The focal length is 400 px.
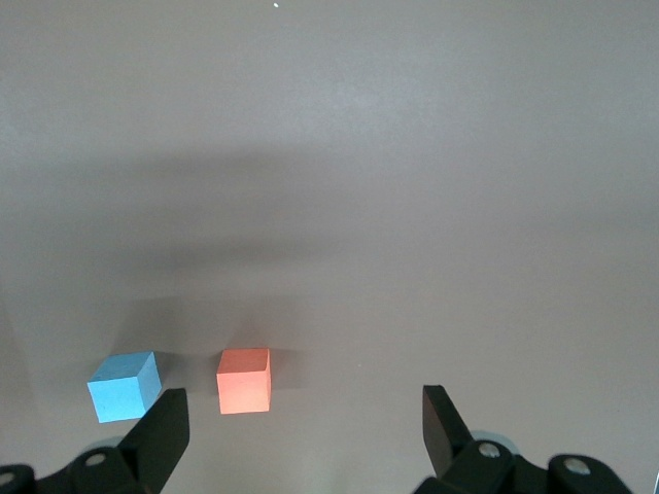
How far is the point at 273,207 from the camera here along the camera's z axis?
497mm

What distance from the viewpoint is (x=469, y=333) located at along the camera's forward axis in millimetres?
575

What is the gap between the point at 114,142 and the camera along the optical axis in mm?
458

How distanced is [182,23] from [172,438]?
1.452 feet

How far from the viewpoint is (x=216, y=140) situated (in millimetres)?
468

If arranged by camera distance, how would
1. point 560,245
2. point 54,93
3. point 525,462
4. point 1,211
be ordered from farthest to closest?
point 560,245, point 1,211, point 54,93, point 525,462

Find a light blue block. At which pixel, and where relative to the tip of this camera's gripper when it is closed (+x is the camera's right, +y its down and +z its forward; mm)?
(124,387), offset (-241, 108, 315)

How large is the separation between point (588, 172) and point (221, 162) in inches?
18.63

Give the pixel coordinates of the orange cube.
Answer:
(244, 381)

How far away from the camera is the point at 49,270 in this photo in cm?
49.2

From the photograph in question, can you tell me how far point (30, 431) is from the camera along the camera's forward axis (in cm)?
55.2

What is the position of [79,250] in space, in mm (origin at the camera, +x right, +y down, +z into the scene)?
(-312, 2, 488)

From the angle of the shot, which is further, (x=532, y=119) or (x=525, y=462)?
(x=532, y=119)

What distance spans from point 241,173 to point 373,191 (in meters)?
0.164

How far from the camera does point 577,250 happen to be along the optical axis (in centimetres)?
55.3

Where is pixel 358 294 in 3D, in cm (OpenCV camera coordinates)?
(3.6, 6.3, 54.1)

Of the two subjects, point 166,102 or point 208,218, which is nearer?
point 166,102

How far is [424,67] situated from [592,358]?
0.503 meters

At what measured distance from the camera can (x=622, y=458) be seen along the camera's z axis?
67.2 cm
